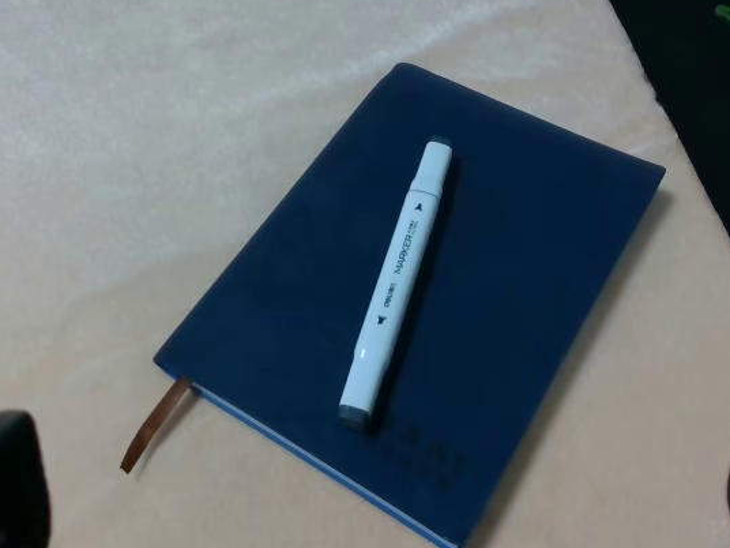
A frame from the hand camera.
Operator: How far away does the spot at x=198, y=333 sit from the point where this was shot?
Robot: 364 mm
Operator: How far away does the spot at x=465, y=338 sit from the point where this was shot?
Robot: 362 mm
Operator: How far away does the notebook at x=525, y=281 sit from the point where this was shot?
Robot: 377 mm
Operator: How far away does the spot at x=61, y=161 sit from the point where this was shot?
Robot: 422 mm
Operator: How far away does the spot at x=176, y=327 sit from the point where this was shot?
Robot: 366 mm
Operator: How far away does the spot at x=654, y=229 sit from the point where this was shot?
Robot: 402 mm
